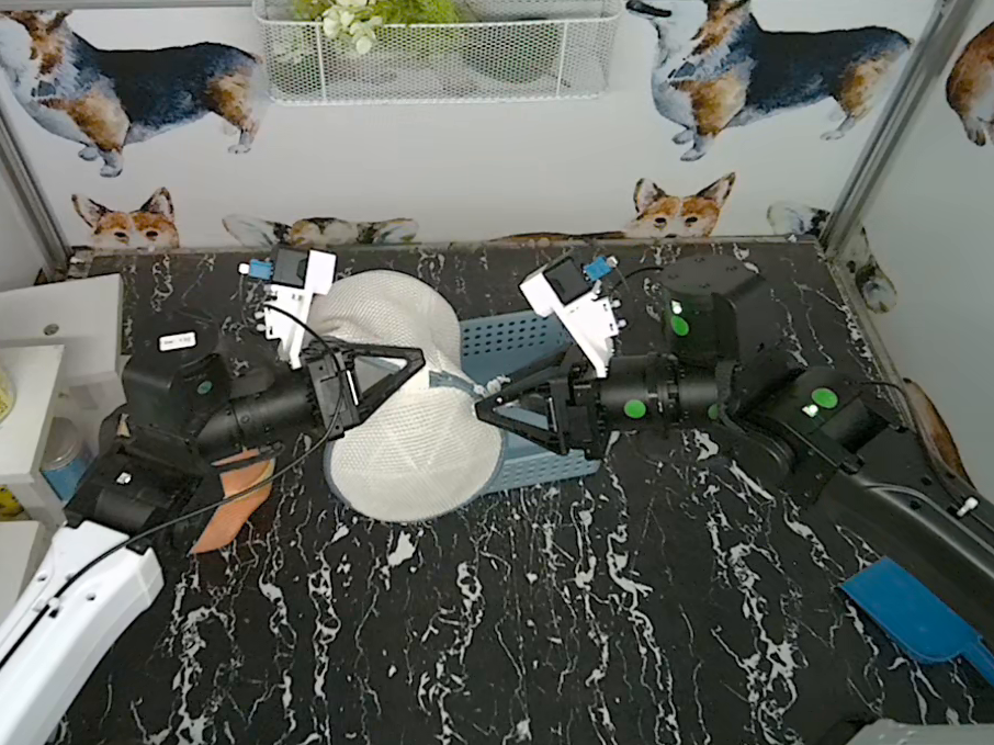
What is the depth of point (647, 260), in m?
1.232
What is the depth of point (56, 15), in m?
0.980
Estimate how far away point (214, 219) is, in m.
1.240
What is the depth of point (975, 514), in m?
0.471
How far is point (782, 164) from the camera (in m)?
1.177
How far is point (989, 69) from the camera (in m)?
0.959
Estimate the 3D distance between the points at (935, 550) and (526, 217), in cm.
83.7
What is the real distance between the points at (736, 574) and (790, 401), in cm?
45.8
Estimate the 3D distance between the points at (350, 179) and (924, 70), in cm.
76.2
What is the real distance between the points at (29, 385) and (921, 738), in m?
0.814
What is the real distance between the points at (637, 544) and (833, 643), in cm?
21.6
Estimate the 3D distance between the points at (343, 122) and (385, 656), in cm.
67.4
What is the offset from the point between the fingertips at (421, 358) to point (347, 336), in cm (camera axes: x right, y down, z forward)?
-5.9, -1.8, -1.5
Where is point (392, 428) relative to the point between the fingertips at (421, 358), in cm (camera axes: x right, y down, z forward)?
-2.4, 5.9, 1.4
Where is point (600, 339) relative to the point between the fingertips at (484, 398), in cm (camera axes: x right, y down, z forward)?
8.3, -5.0, -5.4
